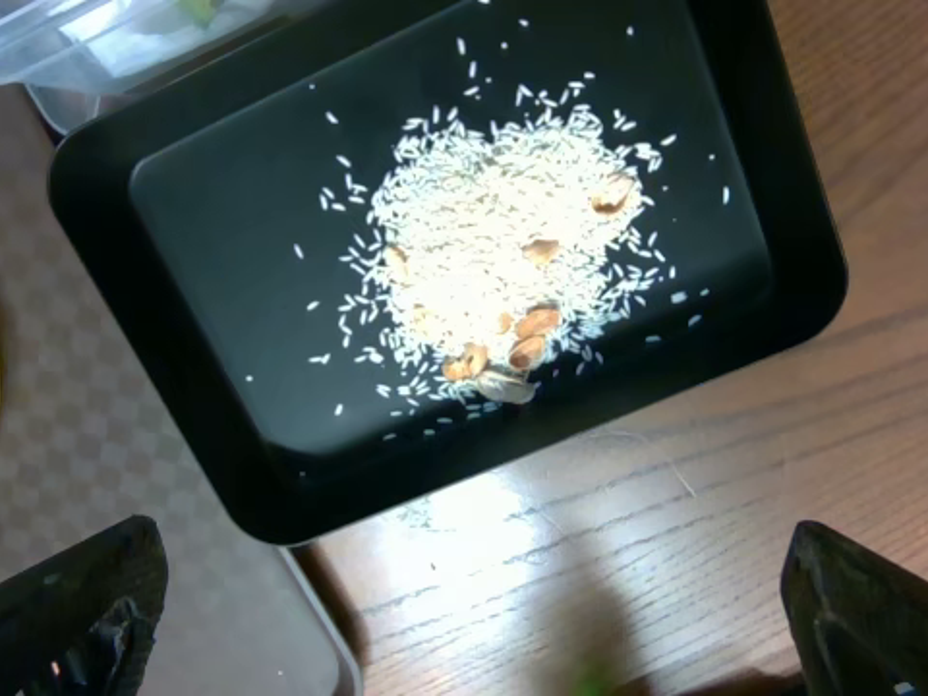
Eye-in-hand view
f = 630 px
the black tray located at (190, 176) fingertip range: 23.8 cm
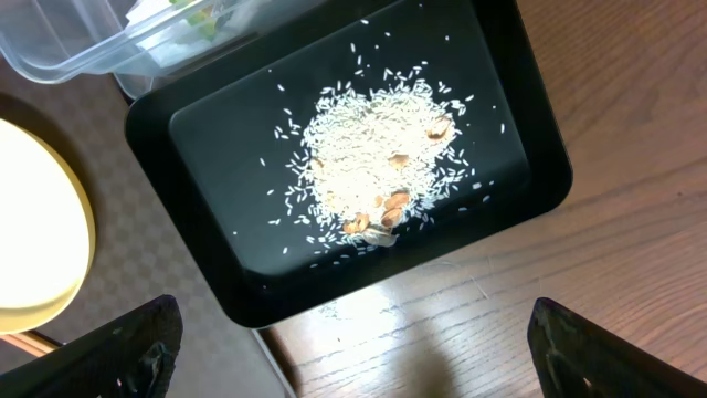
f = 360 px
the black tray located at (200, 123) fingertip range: 23.7 cm
